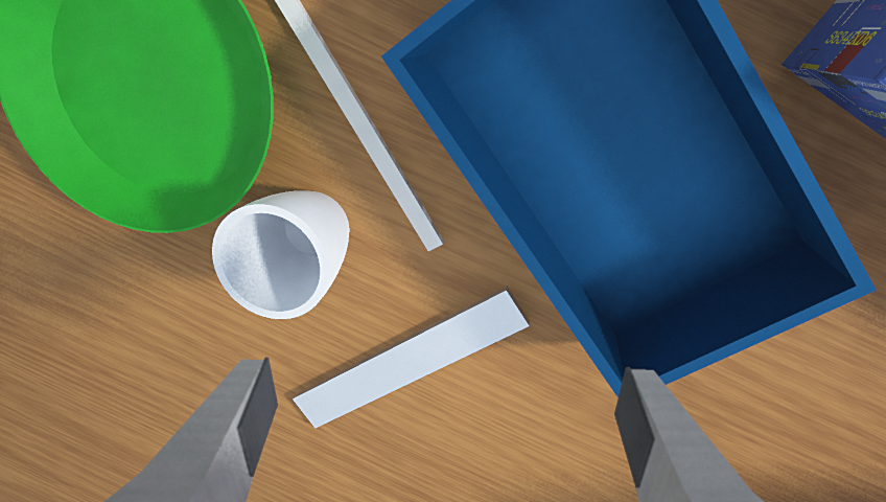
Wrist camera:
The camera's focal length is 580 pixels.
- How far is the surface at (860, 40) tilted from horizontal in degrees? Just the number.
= 90
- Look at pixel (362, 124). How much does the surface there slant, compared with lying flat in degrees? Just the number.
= 1
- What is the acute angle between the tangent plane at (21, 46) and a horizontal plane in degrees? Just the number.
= 54
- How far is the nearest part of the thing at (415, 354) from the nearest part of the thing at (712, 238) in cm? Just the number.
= 3
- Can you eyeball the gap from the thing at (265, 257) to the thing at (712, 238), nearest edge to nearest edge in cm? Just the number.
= 6
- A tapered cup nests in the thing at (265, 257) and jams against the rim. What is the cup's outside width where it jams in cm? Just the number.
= 4
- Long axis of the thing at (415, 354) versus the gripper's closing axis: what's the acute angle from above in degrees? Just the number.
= 34
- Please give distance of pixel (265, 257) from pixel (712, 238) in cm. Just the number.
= 20
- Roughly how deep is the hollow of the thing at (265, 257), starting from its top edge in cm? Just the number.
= 5
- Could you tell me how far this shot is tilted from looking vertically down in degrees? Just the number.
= 23
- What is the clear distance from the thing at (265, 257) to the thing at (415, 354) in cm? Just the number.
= 5
